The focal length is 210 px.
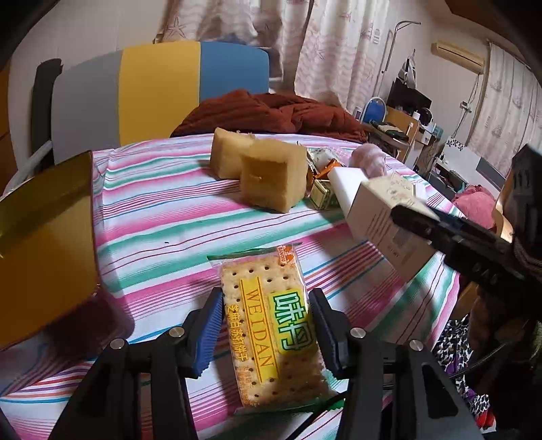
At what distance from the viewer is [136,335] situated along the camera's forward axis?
113mm

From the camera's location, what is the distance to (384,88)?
1532 millimetres

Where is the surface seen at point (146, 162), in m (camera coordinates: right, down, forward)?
(-0.199, -0.122, 0.291)

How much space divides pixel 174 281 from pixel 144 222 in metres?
0.084

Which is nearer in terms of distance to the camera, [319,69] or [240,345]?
[240,345]

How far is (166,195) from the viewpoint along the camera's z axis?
0.773ft

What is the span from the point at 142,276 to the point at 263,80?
44.02 inches

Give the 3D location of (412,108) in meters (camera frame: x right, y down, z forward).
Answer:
(1.663, -1.448, 1.592)

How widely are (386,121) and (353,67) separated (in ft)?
2.924

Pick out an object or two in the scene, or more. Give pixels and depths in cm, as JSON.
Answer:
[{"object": "cracker packet", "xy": [269, 322], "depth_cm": 10.2}, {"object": "striped tablecloth", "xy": [163, 217], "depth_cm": 20.6}]

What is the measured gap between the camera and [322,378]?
0.085 metres

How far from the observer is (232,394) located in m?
0.100

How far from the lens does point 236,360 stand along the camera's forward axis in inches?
3.68

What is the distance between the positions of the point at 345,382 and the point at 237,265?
114 mm

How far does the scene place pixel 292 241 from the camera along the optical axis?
214 millimetres

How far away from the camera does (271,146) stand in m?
0.225

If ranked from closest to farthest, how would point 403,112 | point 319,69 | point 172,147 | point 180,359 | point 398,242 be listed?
1. point 180,359
2. point 398,242
3. point 172,147
4. point 319,69
5. point 403,112

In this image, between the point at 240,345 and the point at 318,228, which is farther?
the point at 318,228
